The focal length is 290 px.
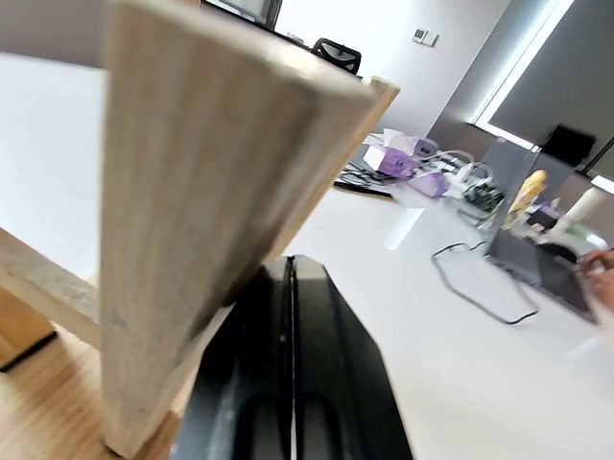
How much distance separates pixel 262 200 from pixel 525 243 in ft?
3.176

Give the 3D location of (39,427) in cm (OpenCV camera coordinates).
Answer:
(-13.7, 9.6, 15.1)

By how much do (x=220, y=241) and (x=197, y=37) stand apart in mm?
35

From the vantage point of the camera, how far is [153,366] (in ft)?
0.277

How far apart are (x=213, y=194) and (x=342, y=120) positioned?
0.089 feet

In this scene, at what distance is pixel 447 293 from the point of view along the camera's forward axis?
18.28 inches

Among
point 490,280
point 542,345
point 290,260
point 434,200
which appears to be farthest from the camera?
point 434,200

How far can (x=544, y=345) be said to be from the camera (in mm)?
442

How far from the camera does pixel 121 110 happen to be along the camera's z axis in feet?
0.165

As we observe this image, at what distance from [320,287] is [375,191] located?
2.247 feet

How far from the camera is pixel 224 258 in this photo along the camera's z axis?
0.210 feet

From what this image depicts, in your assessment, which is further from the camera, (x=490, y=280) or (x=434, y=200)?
(x=434, y=200)

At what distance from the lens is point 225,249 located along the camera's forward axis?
63 mm

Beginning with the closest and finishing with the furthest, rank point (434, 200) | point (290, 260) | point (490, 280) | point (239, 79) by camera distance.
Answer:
point (239, 79) → point (290, 260) → point (490, 280) → point (434, 200)

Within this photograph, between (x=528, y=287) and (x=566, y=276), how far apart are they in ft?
0.676

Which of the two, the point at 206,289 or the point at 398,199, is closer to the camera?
the point at 206,289

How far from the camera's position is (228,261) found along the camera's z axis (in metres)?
0.065

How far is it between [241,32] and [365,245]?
0.466m

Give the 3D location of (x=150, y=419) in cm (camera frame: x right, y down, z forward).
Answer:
(-6.0, 7.0, 11.8)

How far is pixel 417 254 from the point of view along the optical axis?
53.7cm

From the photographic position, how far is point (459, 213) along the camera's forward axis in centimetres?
83.4

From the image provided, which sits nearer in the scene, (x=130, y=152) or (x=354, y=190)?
(x=130, y=152)

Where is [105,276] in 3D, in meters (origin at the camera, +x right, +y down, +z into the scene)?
(-0.048, 0.007, 0.073)
